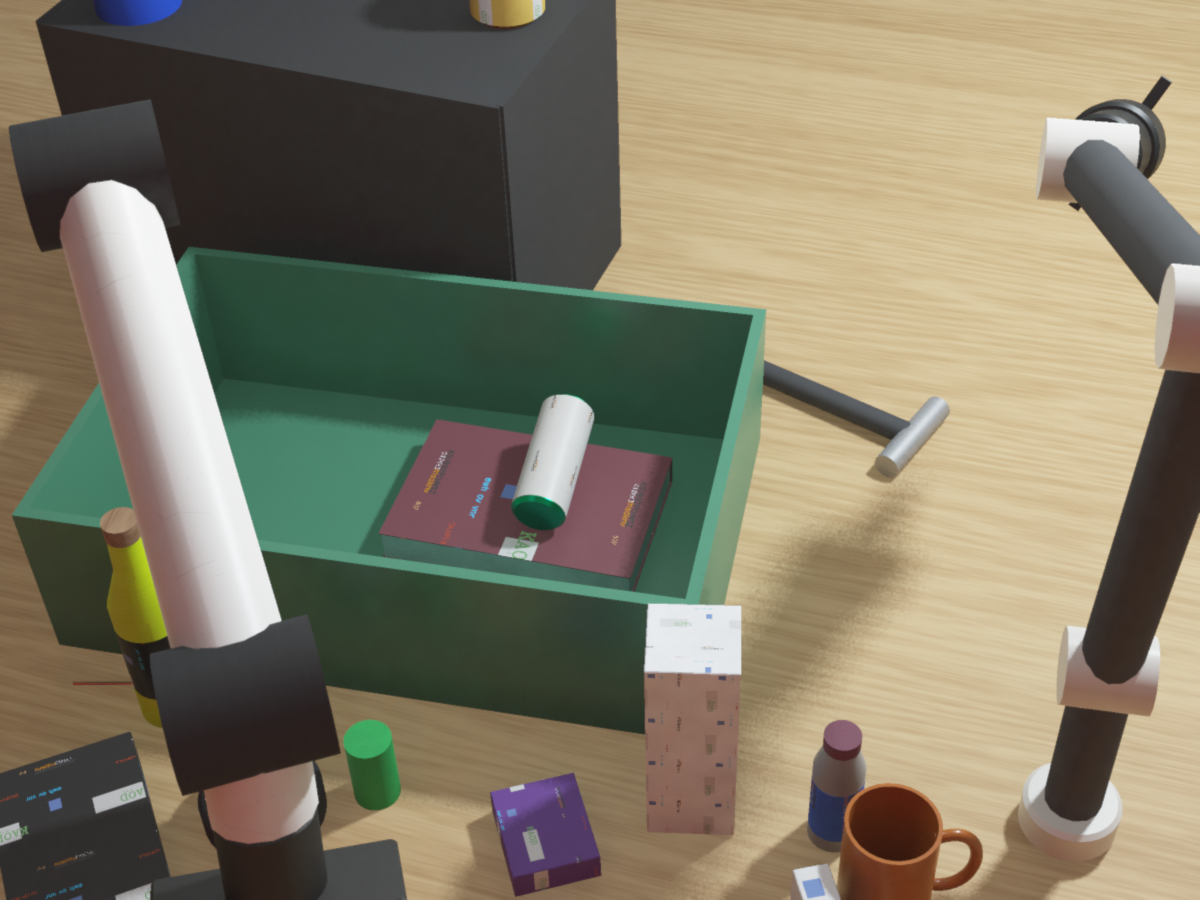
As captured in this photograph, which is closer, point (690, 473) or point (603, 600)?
point (603, 600)

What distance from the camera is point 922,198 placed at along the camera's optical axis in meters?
2.082

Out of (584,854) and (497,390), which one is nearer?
(584,854)

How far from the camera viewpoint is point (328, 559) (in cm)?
142.2

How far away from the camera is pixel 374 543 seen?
166.8 centimetres

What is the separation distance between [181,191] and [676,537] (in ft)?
2.134

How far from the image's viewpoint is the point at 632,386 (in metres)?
1.743

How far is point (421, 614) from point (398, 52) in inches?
22.67

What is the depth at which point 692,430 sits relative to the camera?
176.6cm

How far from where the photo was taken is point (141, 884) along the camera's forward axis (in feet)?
4.450

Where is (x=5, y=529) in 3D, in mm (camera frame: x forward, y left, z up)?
(1701, 594, -79)

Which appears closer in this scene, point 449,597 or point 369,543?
point 449,597

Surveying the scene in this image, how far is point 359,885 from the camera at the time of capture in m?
0.979

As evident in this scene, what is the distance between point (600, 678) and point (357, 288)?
20.43 inches

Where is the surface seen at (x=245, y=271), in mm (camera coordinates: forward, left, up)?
(1749, 364, 183)

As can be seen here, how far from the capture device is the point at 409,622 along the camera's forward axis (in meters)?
1.455

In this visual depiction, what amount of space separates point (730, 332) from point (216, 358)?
567 mm
